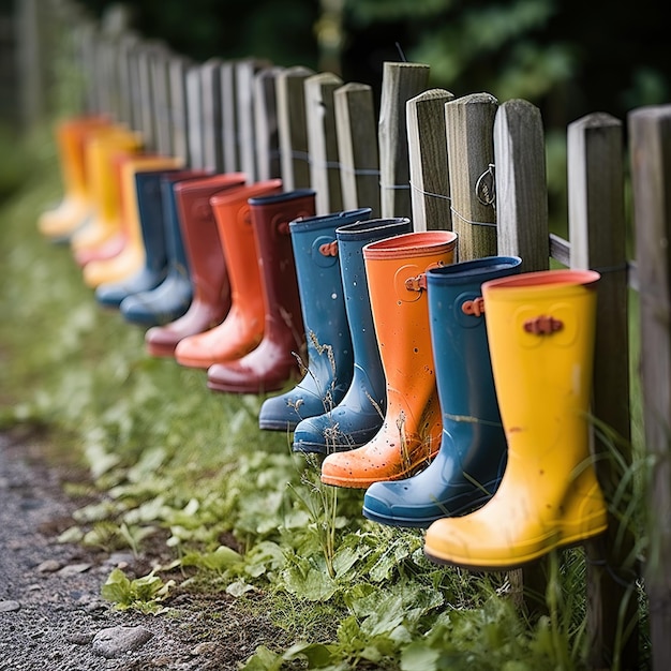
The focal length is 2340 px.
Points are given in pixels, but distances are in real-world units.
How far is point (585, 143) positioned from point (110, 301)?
4794 millimetres

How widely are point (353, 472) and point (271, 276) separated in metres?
1.40

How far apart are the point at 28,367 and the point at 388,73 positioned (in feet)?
18.5

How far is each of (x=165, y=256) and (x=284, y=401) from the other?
2.83 m

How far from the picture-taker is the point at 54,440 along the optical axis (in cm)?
920

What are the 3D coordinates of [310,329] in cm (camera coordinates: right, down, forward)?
(-6, -1, 589)

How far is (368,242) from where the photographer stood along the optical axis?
5332 millimetres

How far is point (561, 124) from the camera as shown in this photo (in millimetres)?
17828

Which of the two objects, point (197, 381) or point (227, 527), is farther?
point (197, 381)

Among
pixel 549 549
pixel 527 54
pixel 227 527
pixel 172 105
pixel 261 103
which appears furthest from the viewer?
pixel 527 54

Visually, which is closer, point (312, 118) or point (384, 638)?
point (384, 638)

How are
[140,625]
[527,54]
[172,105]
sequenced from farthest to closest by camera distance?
[527,54] → [172,105] → [140,625]

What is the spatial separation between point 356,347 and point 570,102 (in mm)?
13252

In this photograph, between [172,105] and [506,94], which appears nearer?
[172,105]

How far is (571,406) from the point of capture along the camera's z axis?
172 inches

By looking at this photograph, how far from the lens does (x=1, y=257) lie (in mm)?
16516

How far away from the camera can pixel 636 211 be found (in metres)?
4.08

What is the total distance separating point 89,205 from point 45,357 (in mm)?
1138

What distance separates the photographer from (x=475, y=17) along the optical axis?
54.1 feet

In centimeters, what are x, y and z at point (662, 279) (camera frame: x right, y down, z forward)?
(56, -10, 402)

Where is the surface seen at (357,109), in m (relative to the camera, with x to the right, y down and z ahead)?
(0.06, -0.62, 6.43)

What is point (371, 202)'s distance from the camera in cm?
660

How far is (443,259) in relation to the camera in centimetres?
504
